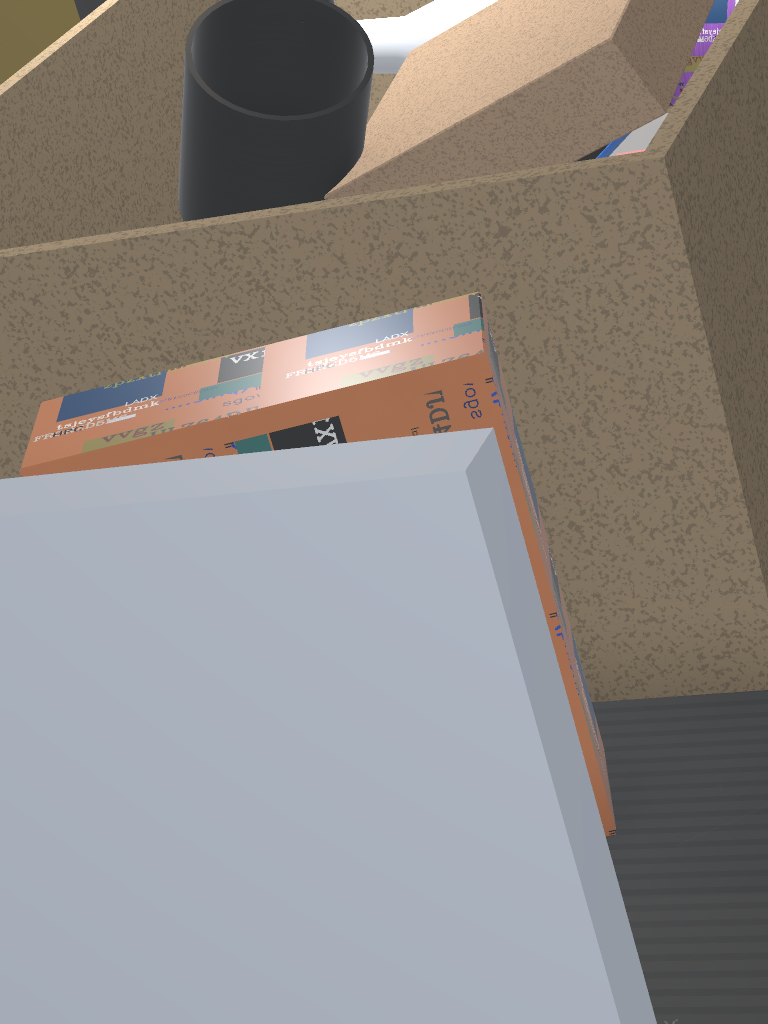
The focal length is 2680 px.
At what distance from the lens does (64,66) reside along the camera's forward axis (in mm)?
1357

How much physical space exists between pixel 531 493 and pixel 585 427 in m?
0.06

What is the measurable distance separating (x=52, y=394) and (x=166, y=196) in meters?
0.40

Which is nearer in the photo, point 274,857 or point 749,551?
point 274,857

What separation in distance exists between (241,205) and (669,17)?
0.22m

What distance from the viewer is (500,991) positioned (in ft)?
2.01

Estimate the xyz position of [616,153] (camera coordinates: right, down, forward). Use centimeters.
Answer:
(13.1, -20.2, 151.0)

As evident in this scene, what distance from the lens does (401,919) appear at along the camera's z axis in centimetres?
61.3

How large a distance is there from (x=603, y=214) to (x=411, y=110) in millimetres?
379

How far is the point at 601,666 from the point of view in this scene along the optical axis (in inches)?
41.49

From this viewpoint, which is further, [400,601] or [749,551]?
[749,551]

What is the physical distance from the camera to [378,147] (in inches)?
51.58

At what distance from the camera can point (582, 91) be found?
1.23 metres

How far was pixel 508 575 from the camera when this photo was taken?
22.31 inches

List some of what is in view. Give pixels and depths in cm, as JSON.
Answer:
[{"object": "mug", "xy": [271, 79], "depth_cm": 135.3}]

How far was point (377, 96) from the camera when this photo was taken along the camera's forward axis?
5.323 feet

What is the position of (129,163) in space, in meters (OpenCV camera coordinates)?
(-0.134, -0.184, 1.412)

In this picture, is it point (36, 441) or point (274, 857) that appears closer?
point (274, 857)
